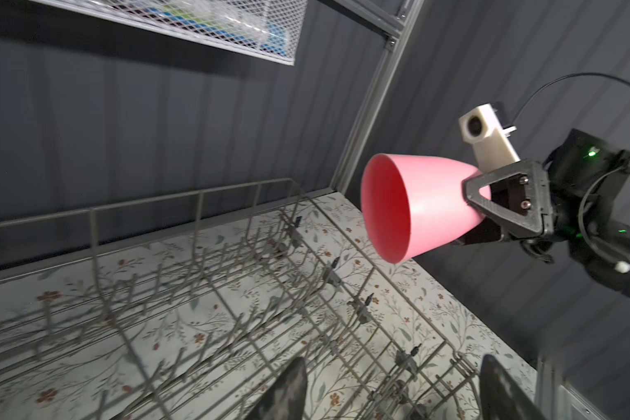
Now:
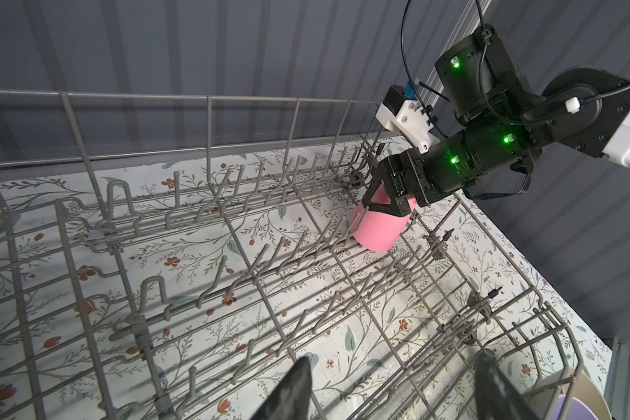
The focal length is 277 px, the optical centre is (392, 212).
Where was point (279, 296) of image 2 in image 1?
[190, 404]
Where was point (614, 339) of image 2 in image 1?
[538, 358]
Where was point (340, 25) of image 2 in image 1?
[248, 110]
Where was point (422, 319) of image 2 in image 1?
[354, 388]
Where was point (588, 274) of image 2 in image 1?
[507, 302]
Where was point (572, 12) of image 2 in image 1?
[456, 87]
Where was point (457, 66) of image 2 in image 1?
moved
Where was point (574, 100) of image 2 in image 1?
moved
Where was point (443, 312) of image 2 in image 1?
[375, 374]
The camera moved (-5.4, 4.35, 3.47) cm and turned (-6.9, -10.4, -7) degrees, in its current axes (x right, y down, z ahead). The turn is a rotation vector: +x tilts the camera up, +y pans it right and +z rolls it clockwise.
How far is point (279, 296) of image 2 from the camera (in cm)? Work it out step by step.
Same point in image 1: (190, 404)
Lens distortion: small, but non-square pixels can throw off triangulation
Estimated depth ≈ 37.4 cm
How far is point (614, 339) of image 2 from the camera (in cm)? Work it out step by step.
Same point in image 1: (538, 358)
Lens distortion: small, but non-square pixels can throw off triangulation
Estimated depth ≈ 63.8 cm
